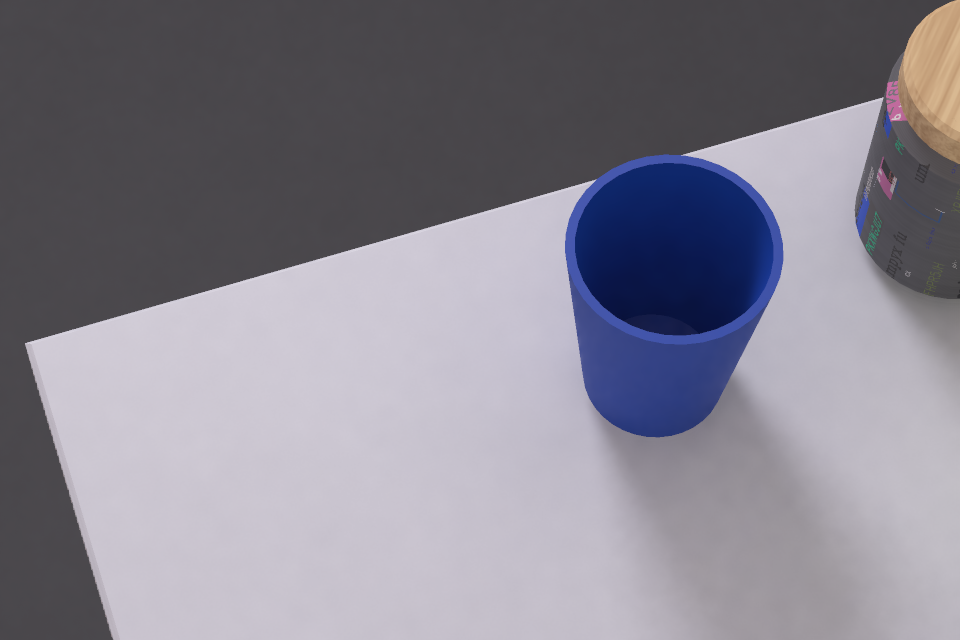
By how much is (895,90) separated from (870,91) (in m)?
0.95

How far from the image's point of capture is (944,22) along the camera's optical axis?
84.0 centimetres

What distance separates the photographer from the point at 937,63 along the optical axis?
833 mm

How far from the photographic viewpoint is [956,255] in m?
0.87

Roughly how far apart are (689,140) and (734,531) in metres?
0.93

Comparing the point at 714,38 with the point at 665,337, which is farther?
the point at 714,38

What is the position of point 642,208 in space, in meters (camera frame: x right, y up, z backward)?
(0.051, 0.035, -0.845)

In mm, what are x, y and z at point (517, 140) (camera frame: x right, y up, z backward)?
(24, 117, -1764)

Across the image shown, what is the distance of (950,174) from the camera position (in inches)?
32.90

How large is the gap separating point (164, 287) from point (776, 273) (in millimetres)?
941

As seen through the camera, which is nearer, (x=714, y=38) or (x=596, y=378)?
(x=596, y=378)

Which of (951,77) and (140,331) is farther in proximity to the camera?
(140,331)

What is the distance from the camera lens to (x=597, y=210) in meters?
0.83

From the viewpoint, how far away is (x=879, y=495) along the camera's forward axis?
0.87 metres

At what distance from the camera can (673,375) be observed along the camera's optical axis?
32.41 inches

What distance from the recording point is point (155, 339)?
890 mm
